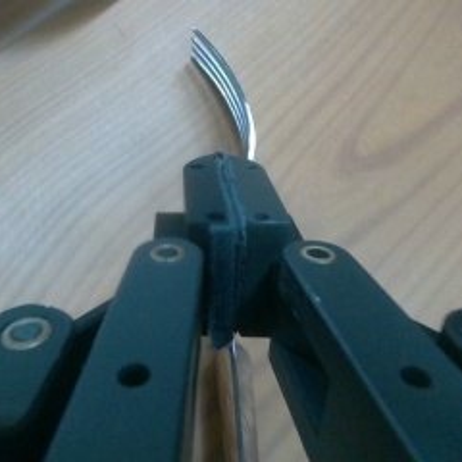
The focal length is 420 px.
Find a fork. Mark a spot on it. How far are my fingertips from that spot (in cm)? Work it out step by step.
Where the fingertips would meet: pixel (209, 213), depth ≈ 10.8 cm
Fork: pixel (226, 81), depth ≈ 15.3 cm
Forward = object depth − fingertip depth = 15.3 − 10.8 = 4.5 cm
Right of the fingertips ≈ 0.8 cm
Down from the fingertips ≈ -5.0 cm
Total distance = √(forward² + right² + down²) = √(4.5² + 0.8² + (-5.0)²) = 6.8 cm
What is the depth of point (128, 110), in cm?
14.4
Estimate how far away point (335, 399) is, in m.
0.062
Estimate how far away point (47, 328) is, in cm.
6.4
